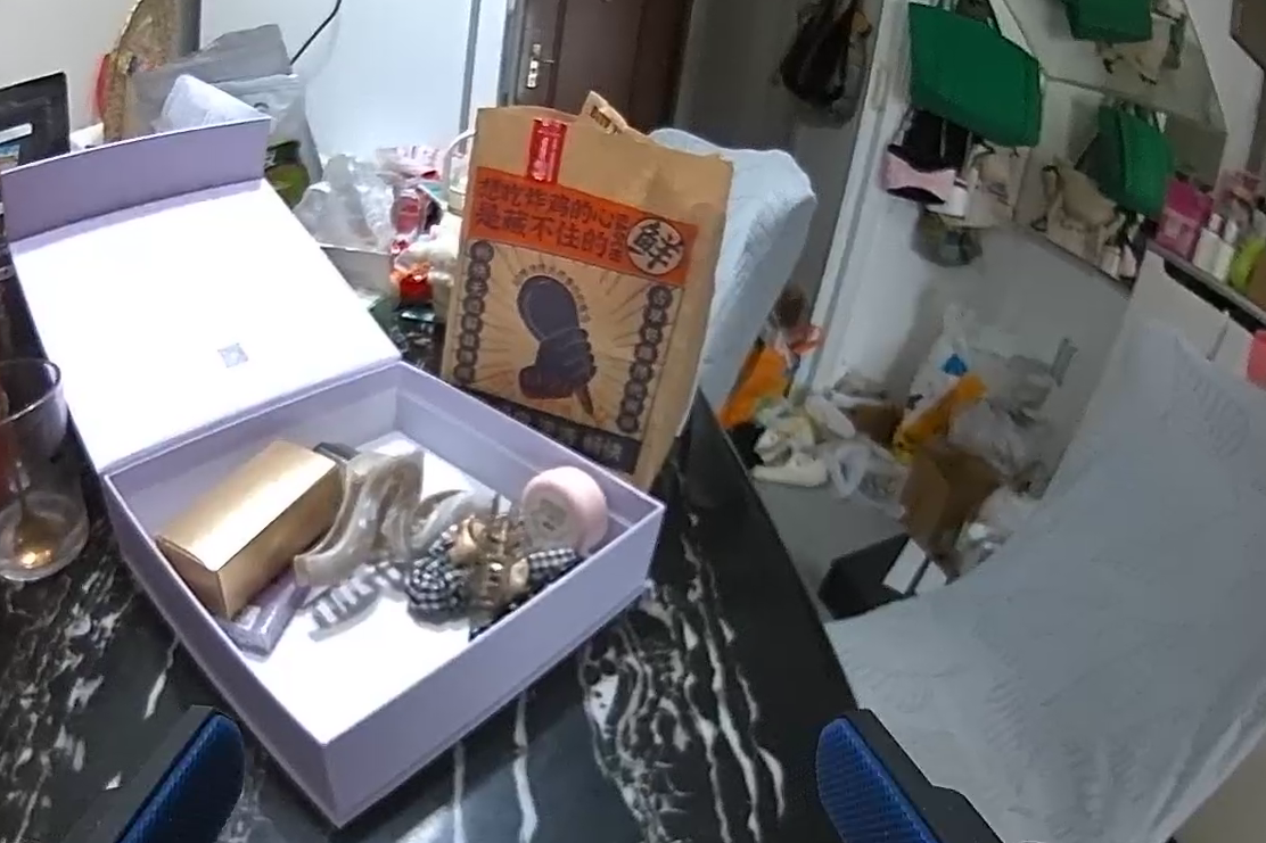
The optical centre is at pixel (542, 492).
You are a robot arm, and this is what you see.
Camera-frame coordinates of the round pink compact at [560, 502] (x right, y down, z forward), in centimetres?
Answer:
[1.6, -0.2, 38.7]
